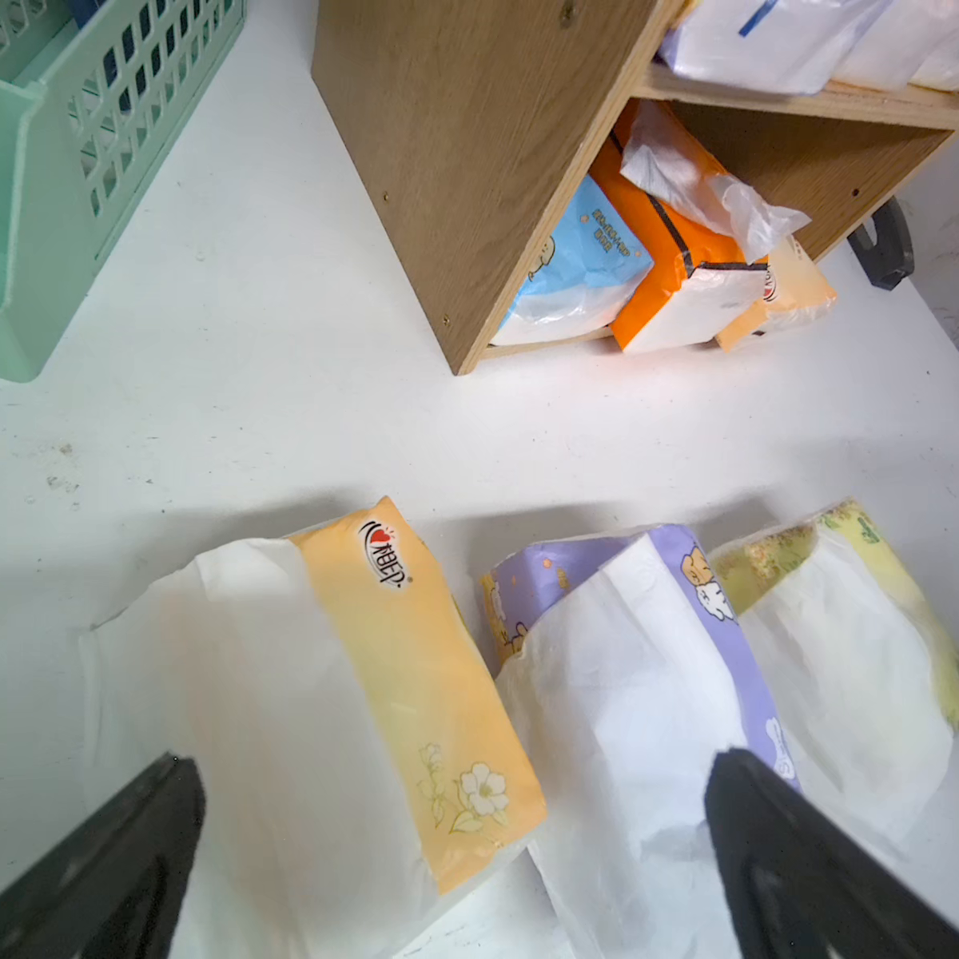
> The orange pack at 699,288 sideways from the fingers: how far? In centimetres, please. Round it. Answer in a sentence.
The left/right gap between the gripper fingers and the orange pack at 699,288 measures 14 cm to the right.
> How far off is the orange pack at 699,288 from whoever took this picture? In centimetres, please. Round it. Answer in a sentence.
Measured from the camera, the orange pack at 699,288 is 32 cm away.
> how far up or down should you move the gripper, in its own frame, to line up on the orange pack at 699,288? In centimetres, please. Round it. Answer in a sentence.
From the hand camera's perspective, the orange pack at 699,288 is offset from the gripper centerline by 4 cm up.
